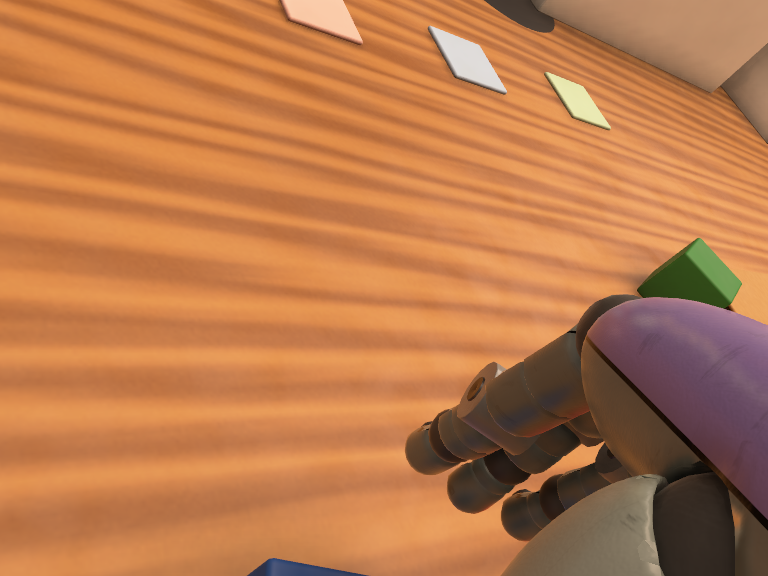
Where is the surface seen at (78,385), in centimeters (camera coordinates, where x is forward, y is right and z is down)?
(23.4, -9.9, 3.2)

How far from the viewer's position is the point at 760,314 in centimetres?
60.3

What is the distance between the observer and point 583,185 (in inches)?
22.52

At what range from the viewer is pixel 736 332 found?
0.314 feet

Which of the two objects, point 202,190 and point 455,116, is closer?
point 202,190

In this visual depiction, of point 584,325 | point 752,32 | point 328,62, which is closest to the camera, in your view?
point 584,325

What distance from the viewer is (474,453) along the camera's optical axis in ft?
0.571

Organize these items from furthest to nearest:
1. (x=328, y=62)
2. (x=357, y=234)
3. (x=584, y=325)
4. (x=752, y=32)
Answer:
(x=752, y=32), (x=328, y=62), (x=357, y=234), (x=584, y=325)

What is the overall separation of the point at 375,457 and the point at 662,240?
405 millimetres

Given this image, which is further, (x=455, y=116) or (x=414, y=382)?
(x=455, y=116)

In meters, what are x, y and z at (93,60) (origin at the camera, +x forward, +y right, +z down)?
(0.331, -0.134, -0.105)

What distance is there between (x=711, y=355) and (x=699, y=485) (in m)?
0.020

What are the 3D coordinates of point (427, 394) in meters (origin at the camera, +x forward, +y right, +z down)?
(0.325, 0.020, 0.048)

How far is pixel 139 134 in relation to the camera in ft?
1.048

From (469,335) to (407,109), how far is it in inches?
7.18

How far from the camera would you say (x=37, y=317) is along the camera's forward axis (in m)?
0.240

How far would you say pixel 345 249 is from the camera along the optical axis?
35.4cm

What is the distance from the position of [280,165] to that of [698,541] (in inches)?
12.42

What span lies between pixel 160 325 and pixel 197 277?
31 mm

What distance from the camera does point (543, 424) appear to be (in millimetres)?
150

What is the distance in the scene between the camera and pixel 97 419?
0.231m

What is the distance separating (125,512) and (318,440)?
0.079 meters

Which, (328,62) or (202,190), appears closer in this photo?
(202,190)
